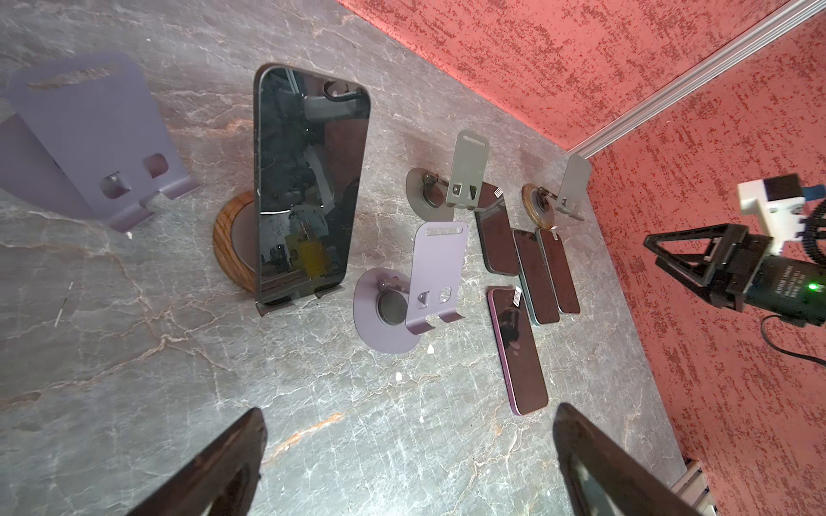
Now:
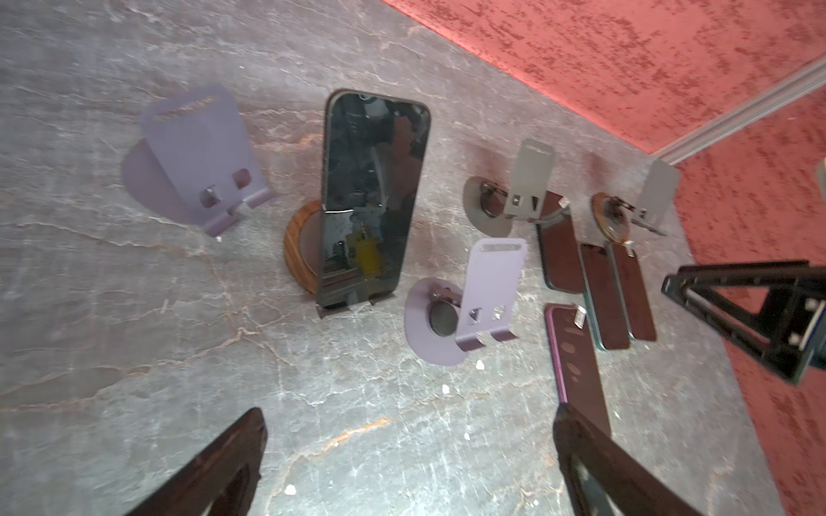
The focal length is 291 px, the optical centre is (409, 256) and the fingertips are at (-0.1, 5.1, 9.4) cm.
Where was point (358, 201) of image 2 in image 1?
[296, 199]
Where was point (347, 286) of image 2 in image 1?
[289, 287]
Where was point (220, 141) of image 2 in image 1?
[123, 120]
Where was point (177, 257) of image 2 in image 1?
[73, 259]
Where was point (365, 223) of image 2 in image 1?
[306, 223]
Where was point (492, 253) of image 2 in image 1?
[436, 237]
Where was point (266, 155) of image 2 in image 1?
[186, 141]
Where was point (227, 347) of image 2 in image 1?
[148, 358]
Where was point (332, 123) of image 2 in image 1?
[262, 99]
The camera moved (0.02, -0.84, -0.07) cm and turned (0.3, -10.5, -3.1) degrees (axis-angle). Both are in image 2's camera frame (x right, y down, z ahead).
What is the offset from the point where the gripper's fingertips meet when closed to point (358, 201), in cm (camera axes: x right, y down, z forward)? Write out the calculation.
Same point in image 1: (296, 199)
Lens distortion: small
Without the rotation = (296, 199) rotated by (-0.3, 10.5, 3.1) degrees = (357, 199)
Disparity in y = 199 − 201 = -2 px, too small to triangulate
Depth ≈ 19.4 cm
Right of the camera ≈ -3.4 cm
Down from the camera ≈ -3.4 cm
Offset = (right, down, depth) − fingertips = (-3.4, -3.4, 19.4) − (-0.1, 5.1, 9.4) = (-3.3, -8.5, 10.0) cm
Is that point where the fingertips would close? no
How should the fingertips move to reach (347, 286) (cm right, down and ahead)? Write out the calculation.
Same point in image 1: (289, 287)
Lens distortion: small, but non-square pixels can throw off triangulation
Depth ≈ 22.6 cm
Right of the camera = (x − centre x) × depth / focal length = (347 − 409) × 22.6 / 291 = -4.8 cm
Down from the camera = (y − centre y) × depth / focal length = (286 − 256) × 22.6 / 291 = 2.3 cm
Offset = (right, down, depth) − fingertips = (-4.8, 2.3, 22.6) − (-0.1, 5.1, 9.4) = (-4.7, -2.8, 13.2) cm
Is that point where the fingertips would close? no
